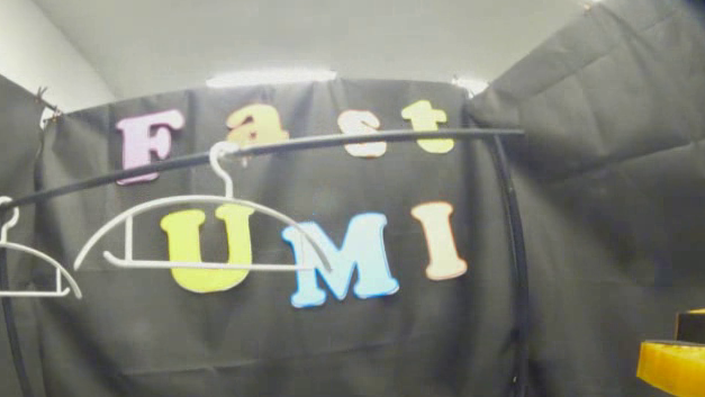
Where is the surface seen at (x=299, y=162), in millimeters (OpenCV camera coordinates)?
(-188, -151, 1306)

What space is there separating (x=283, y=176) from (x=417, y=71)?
7.839 feet

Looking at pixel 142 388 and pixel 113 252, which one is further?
pixel 113 252

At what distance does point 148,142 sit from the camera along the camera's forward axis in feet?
4.087

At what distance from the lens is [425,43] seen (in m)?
2.738

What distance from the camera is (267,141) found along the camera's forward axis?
1.337m

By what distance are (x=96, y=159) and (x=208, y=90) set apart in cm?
57.5

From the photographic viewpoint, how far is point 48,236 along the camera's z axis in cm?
95.6

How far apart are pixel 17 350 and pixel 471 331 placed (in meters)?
1.249

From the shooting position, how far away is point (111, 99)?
8.291 feet

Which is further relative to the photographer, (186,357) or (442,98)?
(442,98)

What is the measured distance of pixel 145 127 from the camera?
1266mm

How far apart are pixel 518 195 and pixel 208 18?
239.5 cm

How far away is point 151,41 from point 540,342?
3128 millimetres

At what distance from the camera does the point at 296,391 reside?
0.945 meters

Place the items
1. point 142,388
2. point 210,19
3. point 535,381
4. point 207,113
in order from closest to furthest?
point 142,388 < point 535,381 < point 207,113 < point 210,19

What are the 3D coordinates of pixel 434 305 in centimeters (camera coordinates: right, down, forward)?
(28.3, 37.9, 111.5)

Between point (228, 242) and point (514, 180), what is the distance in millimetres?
1075

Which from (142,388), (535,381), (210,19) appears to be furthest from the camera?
(210,19)

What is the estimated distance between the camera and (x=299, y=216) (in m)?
1.209

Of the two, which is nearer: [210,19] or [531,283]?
[531,283]

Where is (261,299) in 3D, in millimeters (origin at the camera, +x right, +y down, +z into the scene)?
(-278, 357, 1047)

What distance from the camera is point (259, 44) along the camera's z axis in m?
2.671
